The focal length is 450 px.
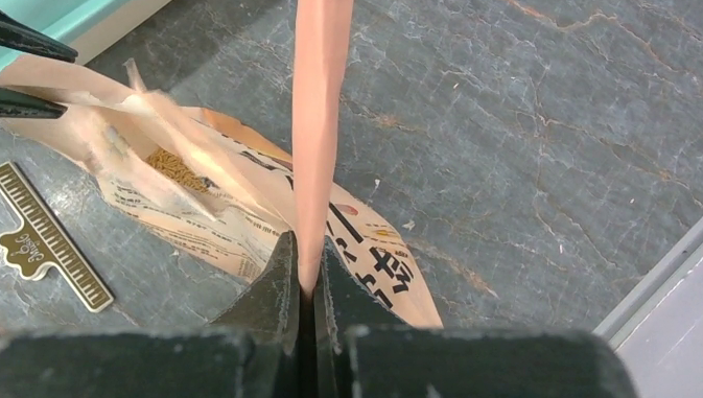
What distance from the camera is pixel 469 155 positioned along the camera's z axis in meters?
0.423

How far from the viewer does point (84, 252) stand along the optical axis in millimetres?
367

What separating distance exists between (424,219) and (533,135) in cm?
13.2

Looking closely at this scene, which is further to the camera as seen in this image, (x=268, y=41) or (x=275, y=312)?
(x=268, y=41)

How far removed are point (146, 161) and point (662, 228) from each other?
457 mm

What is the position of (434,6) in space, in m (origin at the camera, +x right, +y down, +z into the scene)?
(0.077, -0.182, 0.428)

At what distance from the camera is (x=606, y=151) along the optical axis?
0.443 meters

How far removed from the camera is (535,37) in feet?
1.446

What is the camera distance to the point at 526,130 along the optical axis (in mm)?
433

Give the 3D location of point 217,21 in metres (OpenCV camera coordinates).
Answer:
(-0.122, -0.162, 0.397)

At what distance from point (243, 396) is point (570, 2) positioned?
0.513 meters

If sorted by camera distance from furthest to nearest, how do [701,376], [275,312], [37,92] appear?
1. [701,376]
2. [37,92]
3. [275,312]

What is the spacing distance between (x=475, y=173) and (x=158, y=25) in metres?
0.318

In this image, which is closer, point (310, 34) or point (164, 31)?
point (310, 34)

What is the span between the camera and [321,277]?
4.09 inches

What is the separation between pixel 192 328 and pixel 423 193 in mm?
234

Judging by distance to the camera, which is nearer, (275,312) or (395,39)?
(275,312)

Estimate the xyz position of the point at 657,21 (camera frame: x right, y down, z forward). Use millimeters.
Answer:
(299, -174, 461)

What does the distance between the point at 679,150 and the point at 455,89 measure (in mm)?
226

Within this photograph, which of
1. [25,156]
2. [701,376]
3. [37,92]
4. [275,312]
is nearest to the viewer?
[275,312]

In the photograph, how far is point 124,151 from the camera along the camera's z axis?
0.729 ft

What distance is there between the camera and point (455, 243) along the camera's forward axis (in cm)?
41.5

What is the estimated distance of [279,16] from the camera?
40.5 centimetres
